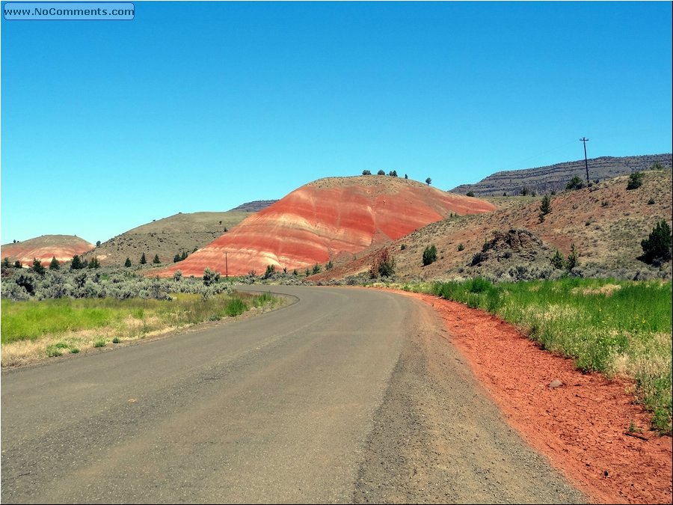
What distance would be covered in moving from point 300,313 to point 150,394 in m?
16.2

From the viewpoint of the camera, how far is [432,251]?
6412 cm

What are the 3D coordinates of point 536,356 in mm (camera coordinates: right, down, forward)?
(4804, 2496, 11445)

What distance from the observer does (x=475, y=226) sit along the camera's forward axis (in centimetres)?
7181

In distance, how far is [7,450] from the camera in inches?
214

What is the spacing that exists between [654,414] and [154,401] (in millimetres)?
7274

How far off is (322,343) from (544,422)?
757 centimetres

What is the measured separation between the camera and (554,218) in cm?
4916

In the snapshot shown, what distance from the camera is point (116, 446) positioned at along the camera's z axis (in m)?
5.46

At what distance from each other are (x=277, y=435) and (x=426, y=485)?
2.02 metres

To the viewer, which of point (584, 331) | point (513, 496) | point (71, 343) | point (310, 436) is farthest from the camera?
point (71, 343)

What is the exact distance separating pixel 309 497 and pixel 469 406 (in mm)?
3840

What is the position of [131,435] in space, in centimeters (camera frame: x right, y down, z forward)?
(-251, 223, 583)

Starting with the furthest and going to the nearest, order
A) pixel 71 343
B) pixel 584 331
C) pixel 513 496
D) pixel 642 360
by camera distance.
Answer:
1. pixel 71 343
2. pixel 584 331
3. pixel 642 360
4. pixel 513 496

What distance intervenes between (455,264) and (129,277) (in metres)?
38.3

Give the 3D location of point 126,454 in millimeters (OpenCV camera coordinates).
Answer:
(-2273, 2188, 5164)

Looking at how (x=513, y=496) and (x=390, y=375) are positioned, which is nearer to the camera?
(x=513, y=496)

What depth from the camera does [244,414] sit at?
6.62m

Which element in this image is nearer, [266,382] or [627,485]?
[627,485]

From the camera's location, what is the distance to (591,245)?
17078mm

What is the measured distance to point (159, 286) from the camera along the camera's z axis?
38.2 metres

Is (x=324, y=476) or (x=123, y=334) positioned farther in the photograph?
(x=123, y=334)

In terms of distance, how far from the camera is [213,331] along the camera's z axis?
17625 mm
